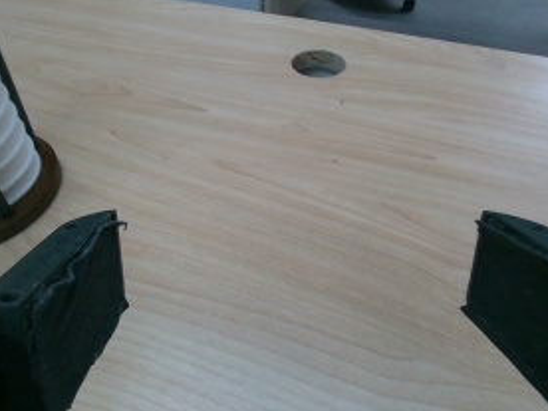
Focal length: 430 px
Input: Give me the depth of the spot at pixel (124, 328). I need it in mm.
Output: About 214 millimeters
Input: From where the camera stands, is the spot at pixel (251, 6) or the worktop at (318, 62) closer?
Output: The worktop at (318, 62)
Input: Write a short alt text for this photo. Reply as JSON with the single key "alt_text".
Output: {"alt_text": "A pale wood-grain desk seen between two dark gripper fingers, with a round hole near the far edge and a ribbed white object on a brown base at the left."}
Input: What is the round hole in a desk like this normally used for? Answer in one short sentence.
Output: It is normally used to pass cables through the desk.
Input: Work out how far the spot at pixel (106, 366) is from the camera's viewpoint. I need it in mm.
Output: About 201 millimeters
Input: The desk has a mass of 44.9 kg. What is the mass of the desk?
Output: 44.9 kg
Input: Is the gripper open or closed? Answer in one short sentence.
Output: The gripper is open, with its two fingers spread apart.
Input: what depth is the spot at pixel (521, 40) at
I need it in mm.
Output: About 1755 millimeters
